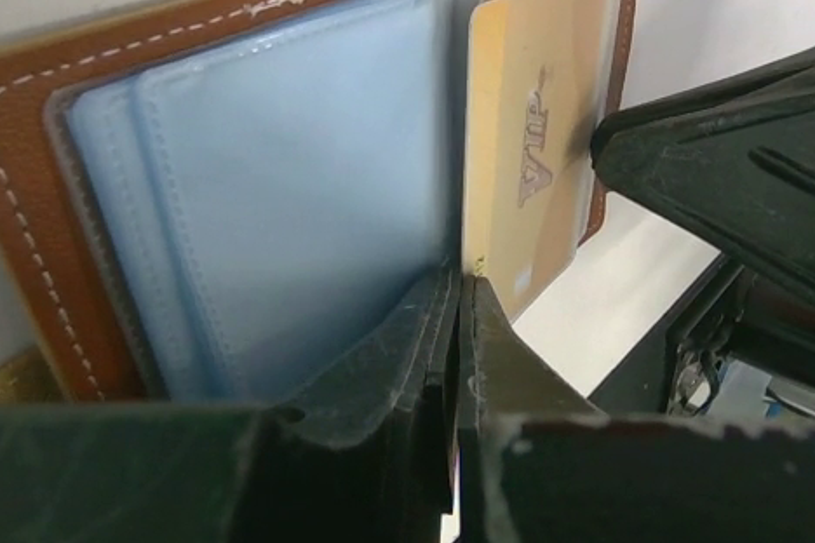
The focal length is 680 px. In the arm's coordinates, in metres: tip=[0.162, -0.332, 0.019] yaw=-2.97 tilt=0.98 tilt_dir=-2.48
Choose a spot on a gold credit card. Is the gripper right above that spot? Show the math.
Gold credit card: pixel (537, 49)
Spot straight below the gripper: (419, 265)
Gap right in the picture ≈ 0.020 m
Gap up in the picture ≈ 0.048 m
Picture right, in the arm's axes = (cos(yaw), sin(yaw)) = (cos(-2.97), sin(-2.97)) = (-0.985, -0.171)
Picture up, in the arm's axes = (-sin(yaw), cos(yaw)) = (0.171, -0.985)
Move = gap right × picture right + gap up × picture up = 0.020 × (-0.985, -0.171) + 0.048 × (0.171, -0.985) = (-0.011, -0.051) m
New position = tip + move = (0.162, -0.332) + (-0.011, -0.051) = (0.151, -0.383) m
Distance to move = √((-0.011)² + (-0.051)²) = 0.052 m
Lined up (within 0.02 m)? 0.052 ≥ 0.02, so no
